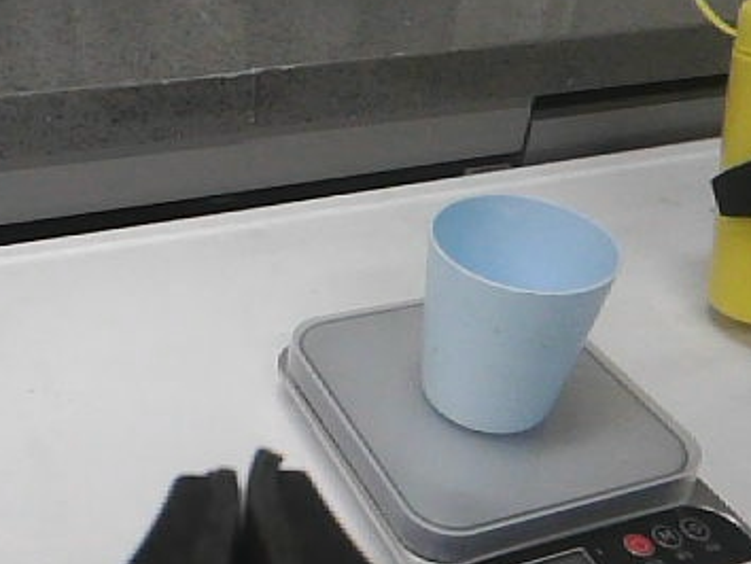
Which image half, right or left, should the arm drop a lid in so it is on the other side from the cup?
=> left
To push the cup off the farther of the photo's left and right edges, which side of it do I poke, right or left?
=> right
